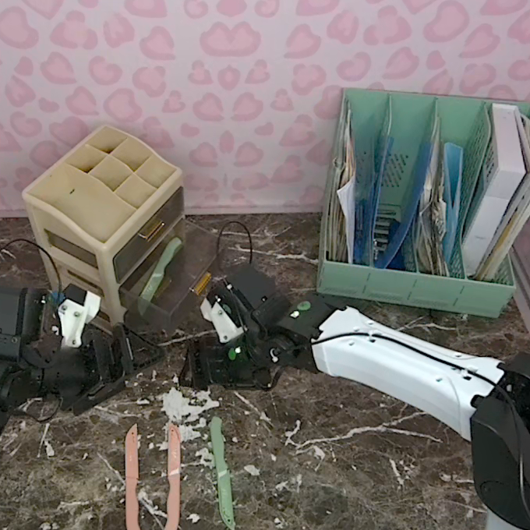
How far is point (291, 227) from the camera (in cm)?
121.3
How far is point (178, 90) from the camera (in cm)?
106.6
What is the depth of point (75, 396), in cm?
68.8
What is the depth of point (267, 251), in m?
1.170
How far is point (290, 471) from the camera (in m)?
0.886
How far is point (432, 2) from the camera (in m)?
0.941
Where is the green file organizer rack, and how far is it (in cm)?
(425, 193), 95.1 cm
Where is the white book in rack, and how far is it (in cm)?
(517, 174), 93.7 cm
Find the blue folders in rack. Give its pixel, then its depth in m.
(372, 174), 0.986 m
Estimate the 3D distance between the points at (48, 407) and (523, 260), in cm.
98.7
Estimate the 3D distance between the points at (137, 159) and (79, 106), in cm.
21.7
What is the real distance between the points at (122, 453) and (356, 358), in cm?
46.5
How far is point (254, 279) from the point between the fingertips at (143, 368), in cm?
19.3
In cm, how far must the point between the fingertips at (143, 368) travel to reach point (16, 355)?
20.0
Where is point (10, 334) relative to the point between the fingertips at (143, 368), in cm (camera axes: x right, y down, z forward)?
-12.2, -6.4, -16.0
